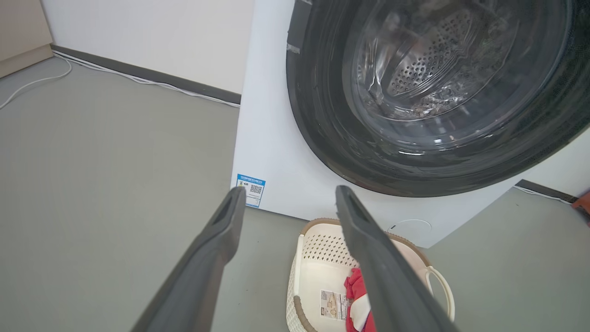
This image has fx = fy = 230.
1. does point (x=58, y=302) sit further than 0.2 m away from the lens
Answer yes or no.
Yes.
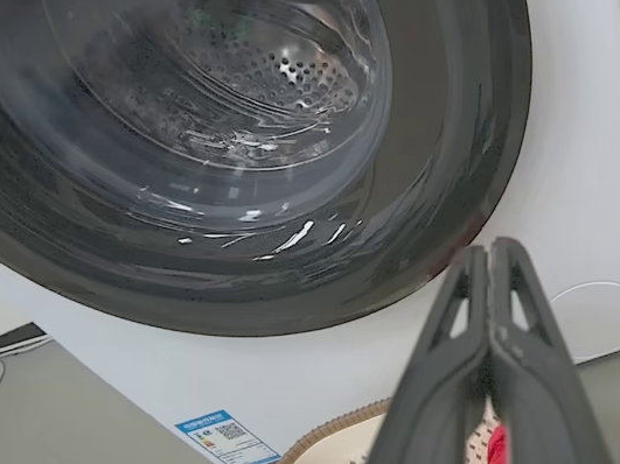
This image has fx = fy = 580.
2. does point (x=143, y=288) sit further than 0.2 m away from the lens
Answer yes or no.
Yes.
